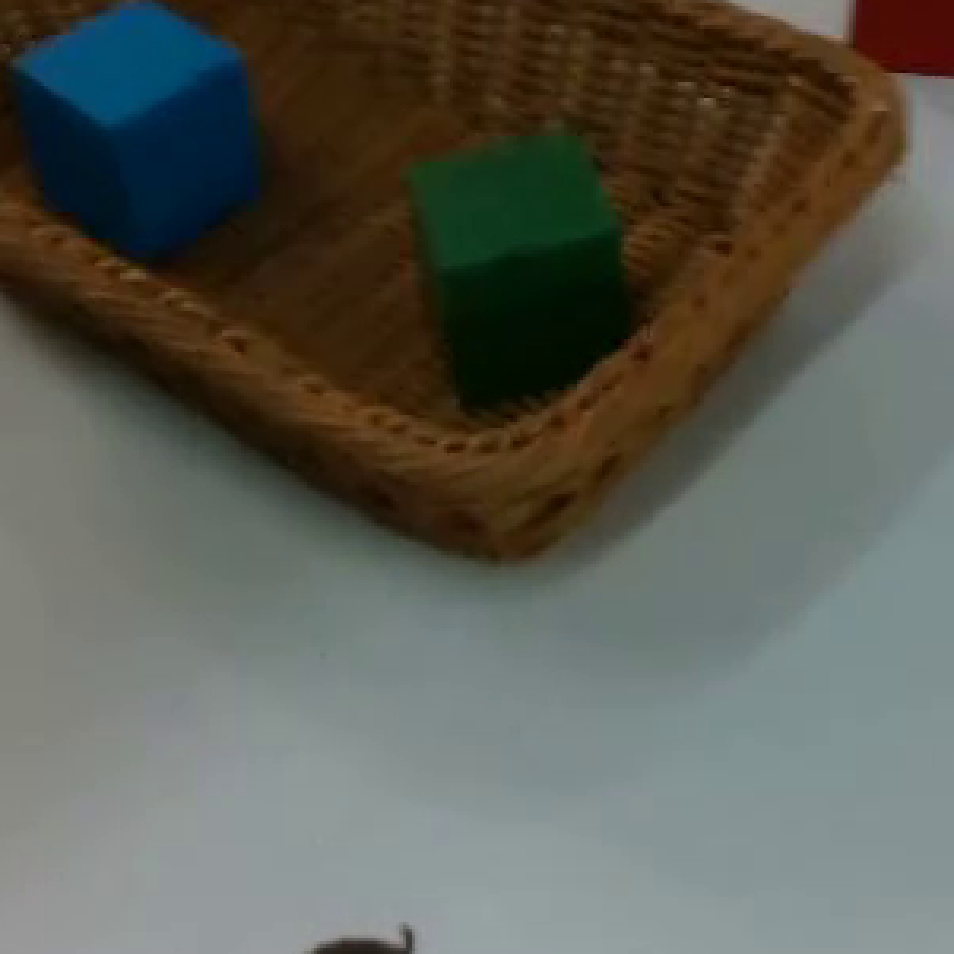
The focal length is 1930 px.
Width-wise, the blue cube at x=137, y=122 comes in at 73 millimeters.
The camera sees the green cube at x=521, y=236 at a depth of 503 millimeters.
